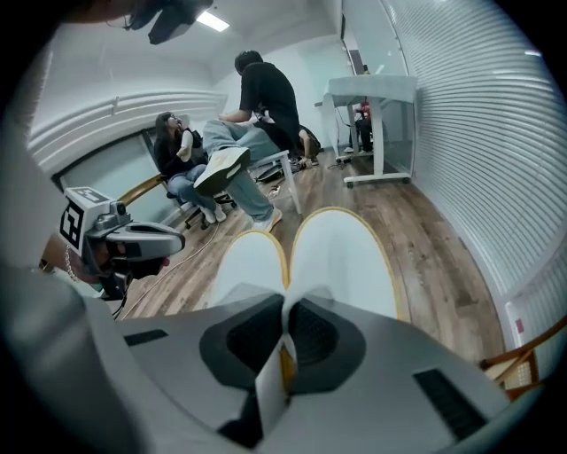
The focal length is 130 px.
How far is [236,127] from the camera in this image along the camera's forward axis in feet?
2.30

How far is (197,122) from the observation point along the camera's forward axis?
2135mm

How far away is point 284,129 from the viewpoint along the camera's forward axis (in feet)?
2.07

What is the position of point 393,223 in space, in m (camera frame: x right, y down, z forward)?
(0.566, -0.026, 0.605)

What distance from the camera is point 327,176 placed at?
4.596 ft

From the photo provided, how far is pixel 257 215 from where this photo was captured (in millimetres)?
817

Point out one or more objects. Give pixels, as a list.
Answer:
- white desk (372, 90)

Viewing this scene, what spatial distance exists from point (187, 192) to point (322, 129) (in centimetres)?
268.0

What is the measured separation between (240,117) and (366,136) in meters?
1.79

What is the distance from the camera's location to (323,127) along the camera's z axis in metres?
2.27

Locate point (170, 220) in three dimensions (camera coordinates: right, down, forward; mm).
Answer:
(-2109, -152, 1979)

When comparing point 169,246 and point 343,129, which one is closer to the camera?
point 169,246

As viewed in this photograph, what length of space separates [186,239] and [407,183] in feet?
6.74

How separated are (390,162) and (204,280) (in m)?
2.01

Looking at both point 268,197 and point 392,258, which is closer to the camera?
point 392,258

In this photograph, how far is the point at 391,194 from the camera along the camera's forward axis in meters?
0.81

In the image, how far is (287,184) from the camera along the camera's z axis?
1.49 m

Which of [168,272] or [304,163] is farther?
[304,163]
